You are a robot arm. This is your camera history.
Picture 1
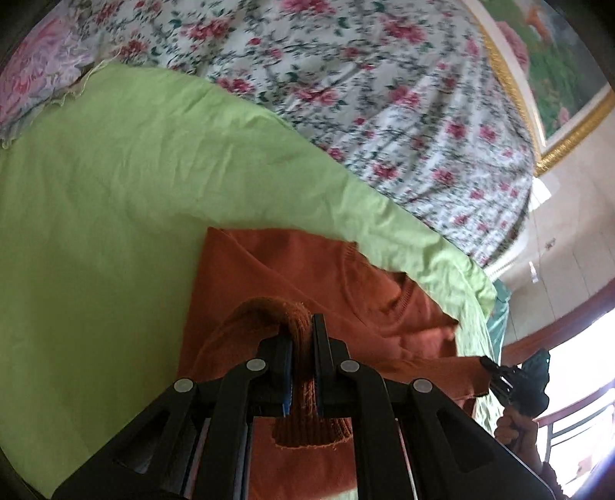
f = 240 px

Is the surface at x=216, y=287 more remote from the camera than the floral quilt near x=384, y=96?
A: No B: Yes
A: No

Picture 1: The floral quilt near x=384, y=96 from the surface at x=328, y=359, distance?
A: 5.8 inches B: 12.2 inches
B: 12.2 inches

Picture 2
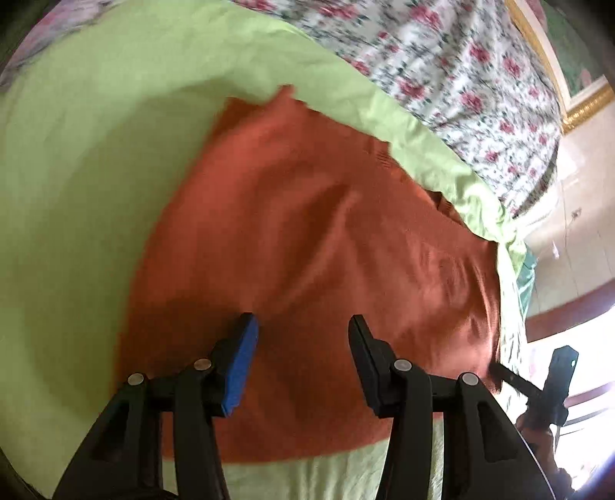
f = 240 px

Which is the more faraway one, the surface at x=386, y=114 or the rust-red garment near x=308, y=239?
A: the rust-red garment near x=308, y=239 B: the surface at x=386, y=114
B: the surface at x=386, y=114

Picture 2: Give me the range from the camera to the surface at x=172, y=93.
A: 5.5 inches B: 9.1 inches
A: 5.5 inches

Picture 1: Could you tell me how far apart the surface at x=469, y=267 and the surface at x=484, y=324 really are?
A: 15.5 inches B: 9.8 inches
B: 9.8 inches

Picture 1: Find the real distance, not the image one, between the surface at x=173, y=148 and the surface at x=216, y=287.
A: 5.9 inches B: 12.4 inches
A: 5.9 inches

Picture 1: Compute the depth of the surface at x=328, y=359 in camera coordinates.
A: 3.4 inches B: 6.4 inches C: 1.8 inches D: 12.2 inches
A: 3.4 inches

